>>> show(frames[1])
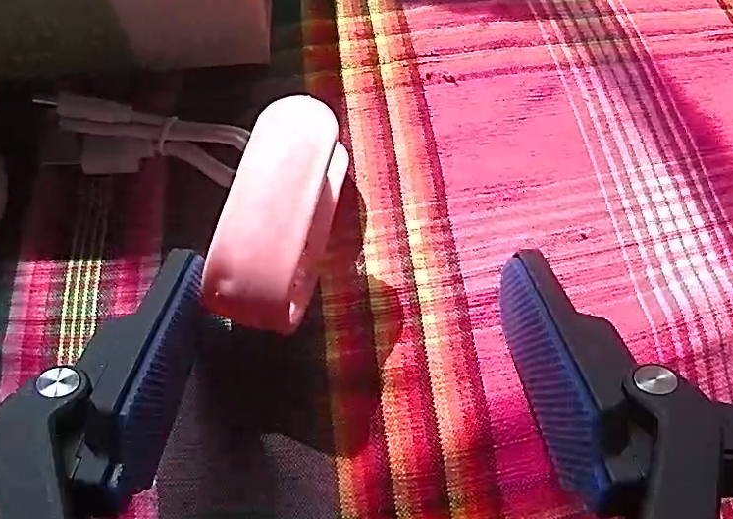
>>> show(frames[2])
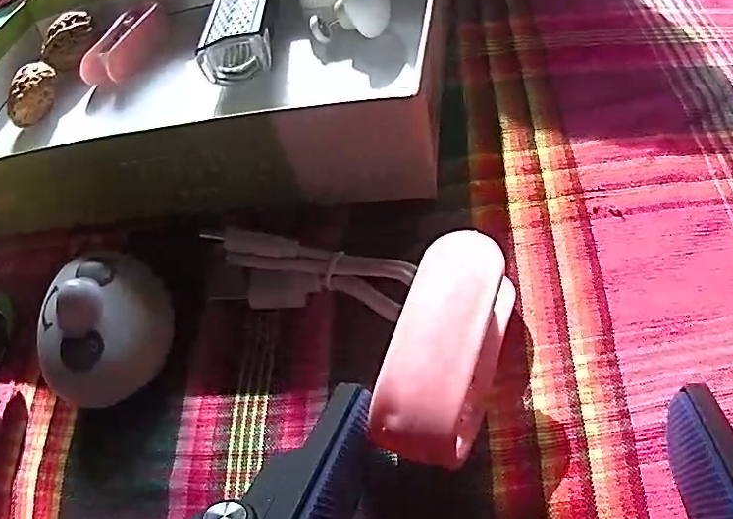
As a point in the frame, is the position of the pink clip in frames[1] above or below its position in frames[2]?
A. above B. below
A
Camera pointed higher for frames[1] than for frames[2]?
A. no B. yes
A
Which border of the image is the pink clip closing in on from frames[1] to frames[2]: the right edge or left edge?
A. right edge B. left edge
A
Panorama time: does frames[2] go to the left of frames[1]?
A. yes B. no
A
